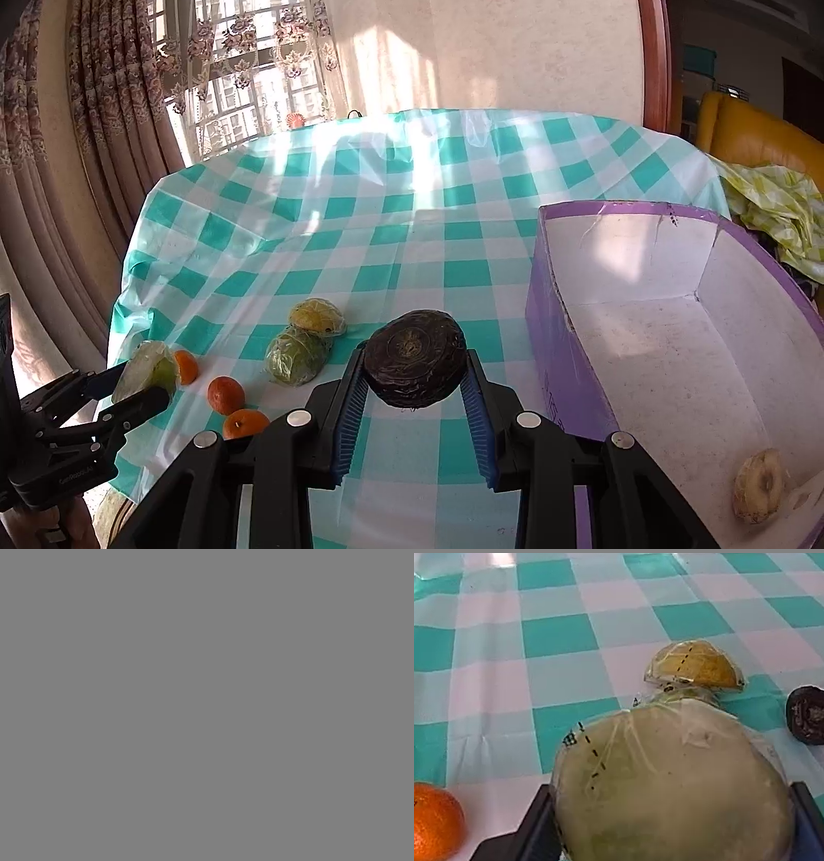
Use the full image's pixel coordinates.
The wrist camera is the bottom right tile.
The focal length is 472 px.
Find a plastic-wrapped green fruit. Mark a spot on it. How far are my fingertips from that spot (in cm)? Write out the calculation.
Where the fingertips would meet: at (673, 800), depth ≈ 13.1 cm
Plastic-wrapped green fruit: at (670, 818), depth ≈ 9.9 cm
Forward = object depth - fingertip depth = 9.9 - 13.1 = -3.2 cm
Right of the fingertips ≈ -0.1 cm
Down from the fingertips ≈ -0.4 cm
Straight-line distance = √(forward² + right² + down²) = √((-3.2)² + (-0.1)² + (-0.4)²) = 3.2 cm
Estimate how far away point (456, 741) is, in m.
0.266
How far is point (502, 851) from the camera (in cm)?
8.9
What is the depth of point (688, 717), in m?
0.121
